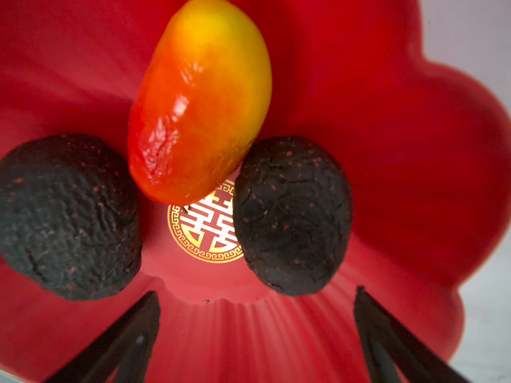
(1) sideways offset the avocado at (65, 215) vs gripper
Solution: Left by 7.4 cm.
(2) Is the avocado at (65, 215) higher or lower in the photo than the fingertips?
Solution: Higher.
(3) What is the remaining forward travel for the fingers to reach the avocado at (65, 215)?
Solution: 1.0 cm.
